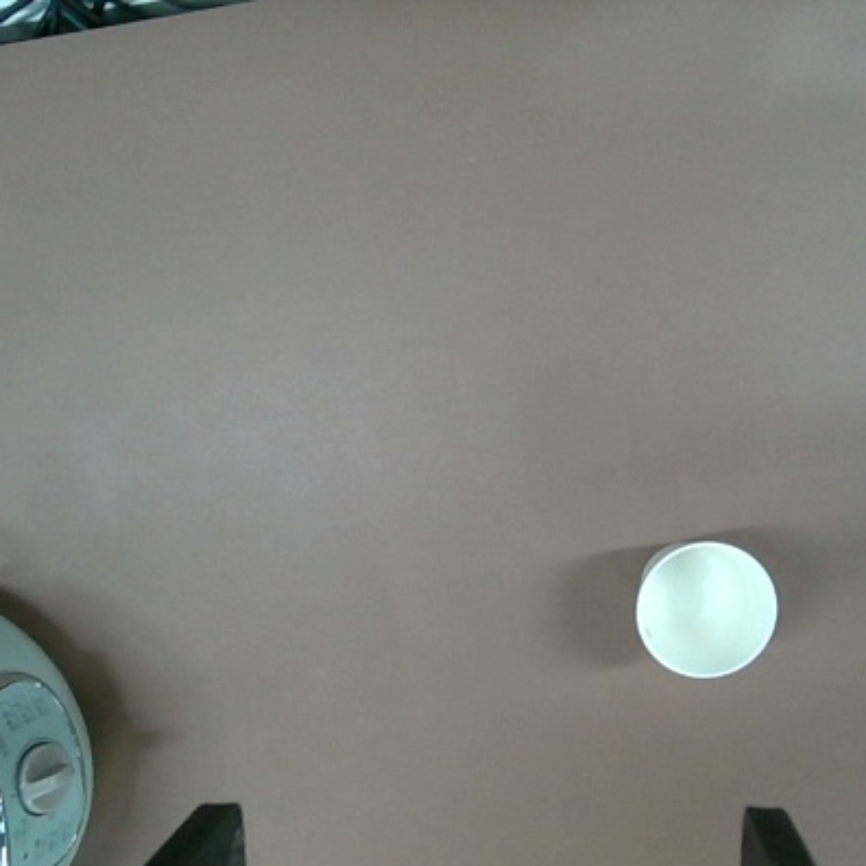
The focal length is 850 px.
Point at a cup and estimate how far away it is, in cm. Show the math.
Pixel: (705, 600)
Edges: (635, 609), (777, 609)
Span in the image = 777 - 635 = 142 px
Real span ~ 8.3 cm
Depth = focal length * real span / span in the image = 850 * 8.3 / 142 = 49.7 cm
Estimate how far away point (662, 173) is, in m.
0.522
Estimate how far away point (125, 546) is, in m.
0.553
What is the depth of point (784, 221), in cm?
52.4
